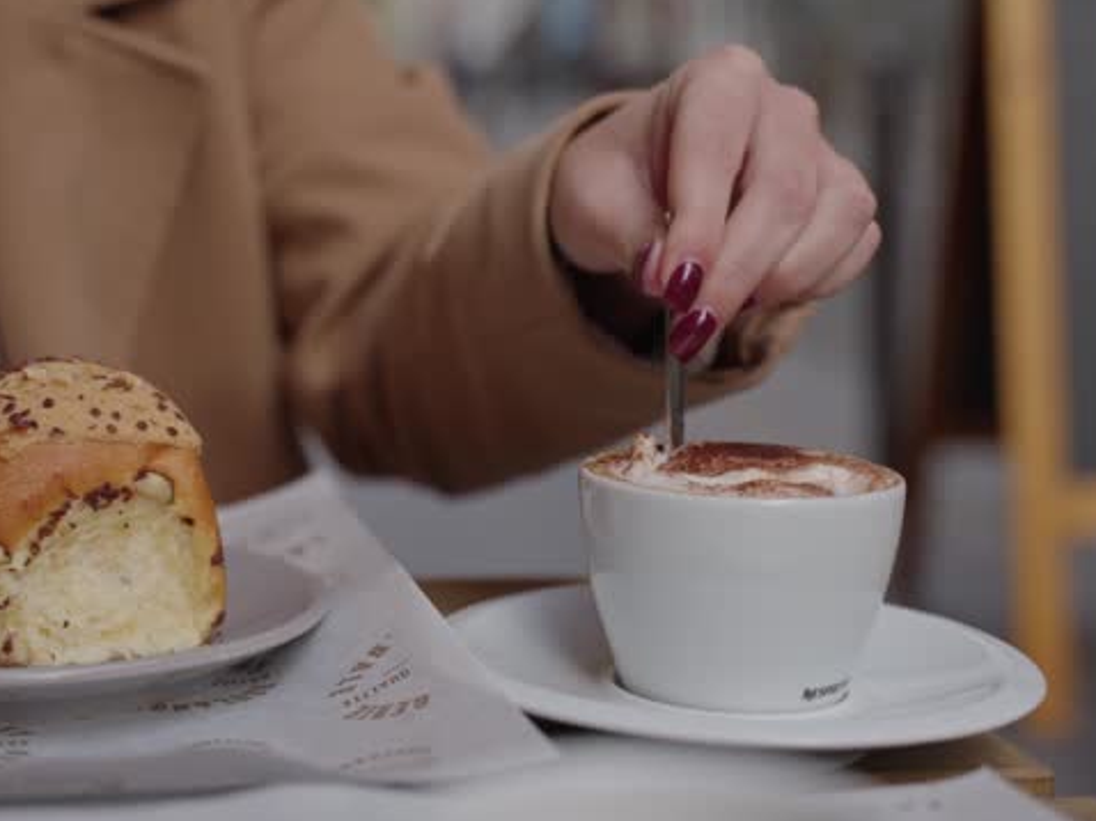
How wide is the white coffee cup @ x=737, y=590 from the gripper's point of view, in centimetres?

about 8.0 cm

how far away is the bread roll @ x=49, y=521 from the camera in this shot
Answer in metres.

about 0.714 m

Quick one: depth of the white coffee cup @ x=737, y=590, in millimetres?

about 686 mm

